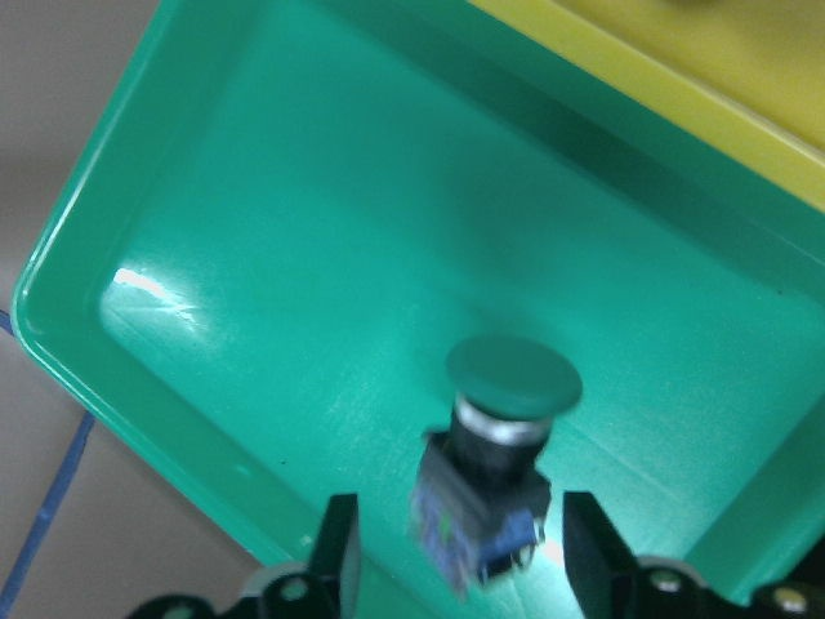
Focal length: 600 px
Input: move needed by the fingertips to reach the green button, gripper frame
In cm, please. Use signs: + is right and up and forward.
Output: [3.8, 2.2, 7.0]
